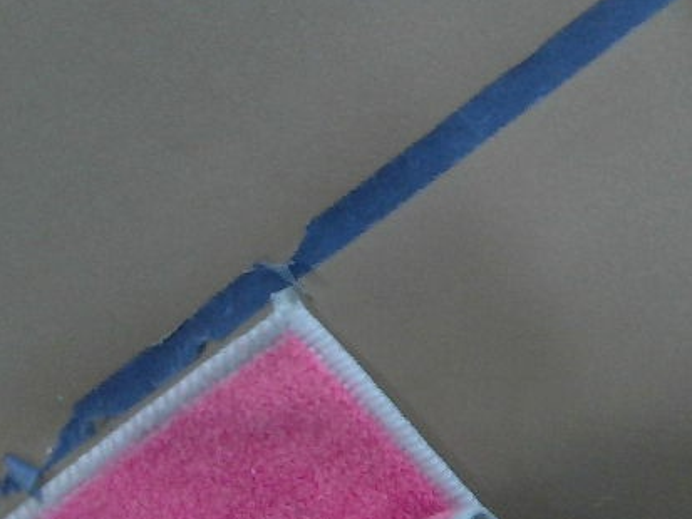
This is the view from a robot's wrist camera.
**Which is closer: the spot at pixel (94, 503), the spot at pixel (223, 29)?**
The spot at pixel (223, 29)

**Camera-to-spot at pixel (431, 123) range?**
7.2 inches

**How far is the spot at pixel (542, 355) from me, looking through this camera?**
7.5 inches

**how far is it the spot at pixel (129, 362) to the spot at pixel (223, 29)**
3.5 inches

**how far away is the spot at pixel (87, 9) from the camera in this shot**
7.4 inches

